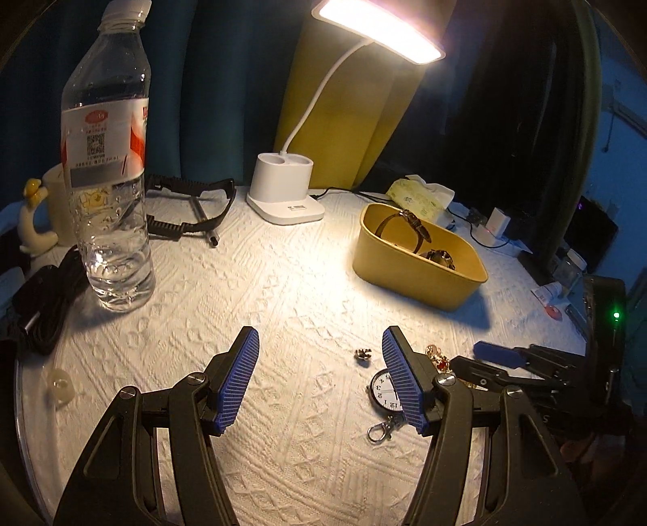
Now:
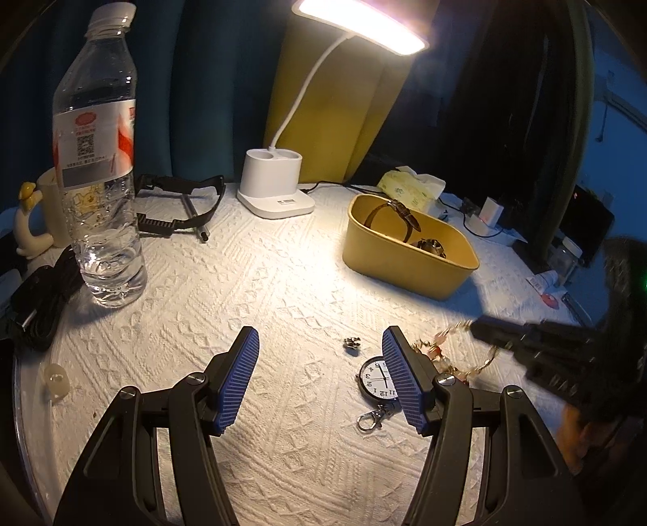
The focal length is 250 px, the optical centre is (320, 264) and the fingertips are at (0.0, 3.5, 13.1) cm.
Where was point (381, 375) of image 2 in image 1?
[391, 387]
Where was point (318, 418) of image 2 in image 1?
[329, 429]
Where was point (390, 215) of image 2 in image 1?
[401, 225]
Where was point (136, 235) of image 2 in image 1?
[146, 239]
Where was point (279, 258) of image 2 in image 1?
[289, 265]
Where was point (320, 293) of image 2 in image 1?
[331, 303]
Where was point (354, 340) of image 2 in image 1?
[365, 351]
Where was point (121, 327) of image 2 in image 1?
[128, 332]
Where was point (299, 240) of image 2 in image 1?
[309, 247]
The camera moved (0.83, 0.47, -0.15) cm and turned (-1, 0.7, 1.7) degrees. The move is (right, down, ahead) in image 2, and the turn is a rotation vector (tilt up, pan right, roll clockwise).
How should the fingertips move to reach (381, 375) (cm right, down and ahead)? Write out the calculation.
In image 1: (391, 387)
Lens distortion: too large to triangulate
Depth by eye ~ 16.6 cm
Right of the camera ~ 4.4 cm
Down from the camera ~ 8.1 cm
From the fingertips = (right, down, depth) - fingertips = (4.4, 8.1, 16.6) - (0.0, 3.5, 13.1) = (4.4, 4.6, 3.5) cm
Between the fingers? no
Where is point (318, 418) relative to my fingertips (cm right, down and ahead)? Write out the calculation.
In image 1: (329, 429)
Lens distortion: too large to triangulate
Depth by eye ~ 13.6 cm
Right of the camera ~ -0.2 cm
Down from the camera ~ 9.7 cm
From the fingertips = (right, down, depth) - fingertips = (-0.2, 9.7, 13.6) - (0.0, 3.5, 13.1) = (-0.2, 6.2, 0.5) cm
Between the fingers? no
